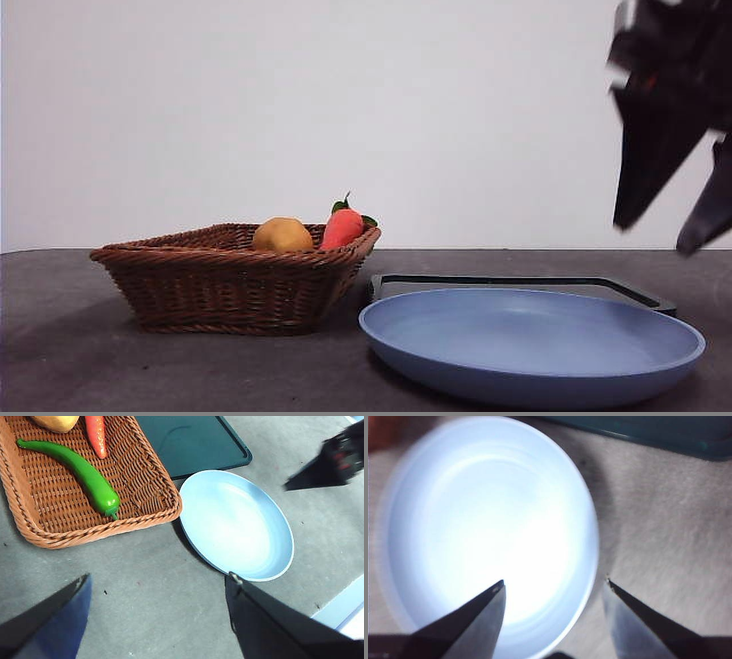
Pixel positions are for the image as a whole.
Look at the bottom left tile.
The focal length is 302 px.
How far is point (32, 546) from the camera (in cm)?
34.3
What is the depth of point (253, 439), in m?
0.640
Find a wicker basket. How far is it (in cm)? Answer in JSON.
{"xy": [150, 502], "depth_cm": 40.3}
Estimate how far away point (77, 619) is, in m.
0.110
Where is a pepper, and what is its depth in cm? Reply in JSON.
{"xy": [93, 482], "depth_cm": 37.2}
